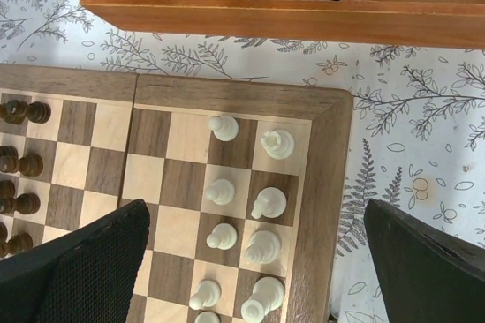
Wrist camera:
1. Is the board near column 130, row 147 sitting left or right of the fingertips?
Looks like left.
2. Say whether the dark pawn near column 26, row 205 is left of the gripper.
yes
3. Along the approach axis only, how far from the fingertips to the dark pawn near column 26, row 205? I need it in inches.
That'd be 2.7 inches.
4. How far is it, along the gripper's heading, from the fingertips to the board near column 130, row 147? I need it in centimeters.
9.1 centimeters in the pointing direction.
